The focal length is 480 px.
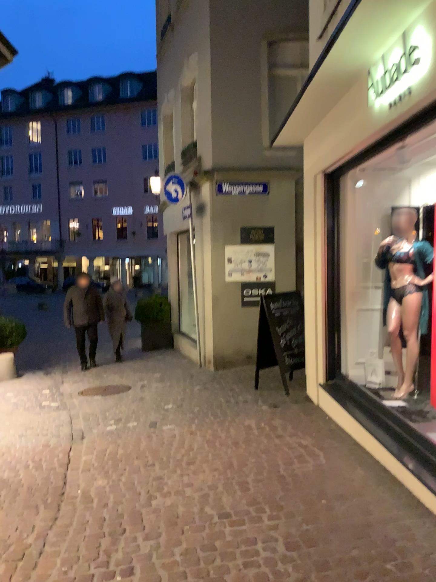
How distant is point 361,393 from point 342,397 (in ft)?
0.79

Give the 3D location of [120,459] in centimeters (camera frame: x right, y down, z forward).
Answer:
(-79, 143, 393)

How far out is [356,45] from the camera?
122 inches

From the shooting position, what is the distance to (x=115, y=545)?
2.60 m

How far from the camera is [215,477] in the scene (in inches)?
135

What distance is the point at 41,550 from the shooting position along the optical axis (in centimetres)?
259

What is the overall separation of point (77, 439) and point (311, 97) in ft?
12.3

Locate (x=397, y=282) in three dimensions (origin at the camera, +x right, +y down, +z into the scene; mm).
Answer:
(1693, -25, 4516)

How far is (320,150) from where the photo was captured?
4.75 m

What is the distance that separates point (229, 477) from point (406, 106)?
9.00 ft

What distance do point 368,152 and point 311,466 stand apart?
2.48m

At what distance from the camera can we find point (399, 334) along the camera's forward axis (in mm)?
4531

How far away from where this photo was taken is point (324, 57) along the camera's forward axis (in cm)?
331

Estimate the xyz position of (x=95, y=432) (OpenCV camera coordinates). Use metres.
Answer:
(-1.19, 1.44, 4.70)

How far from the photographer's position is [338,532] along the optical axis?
260cm

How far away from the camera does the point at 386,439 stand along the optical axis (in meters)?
3.58

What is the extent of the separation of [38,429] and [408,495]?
138 inches

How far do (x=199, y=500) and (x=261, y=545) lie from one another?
0.67 m
